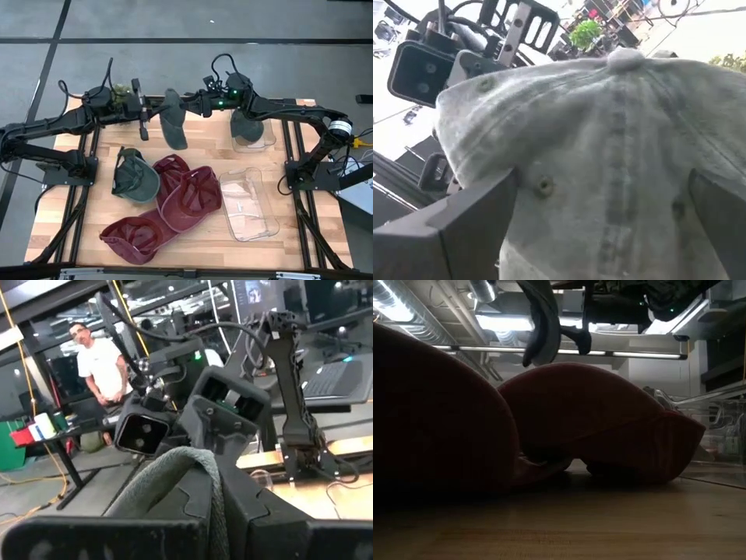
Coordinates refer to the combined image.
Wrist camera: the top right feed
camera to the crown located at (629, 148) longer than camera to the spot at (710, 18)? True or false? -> false
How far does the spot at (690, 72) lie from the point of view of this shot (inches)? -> 4.1 in
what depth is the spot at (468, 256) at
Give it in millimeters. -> 72 mm
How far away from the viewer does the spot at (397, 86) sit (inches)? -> 8.7 in
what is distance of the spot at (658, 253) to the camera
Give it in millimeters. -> 93 mm
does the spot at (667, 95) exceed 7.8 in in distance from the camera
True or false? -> false
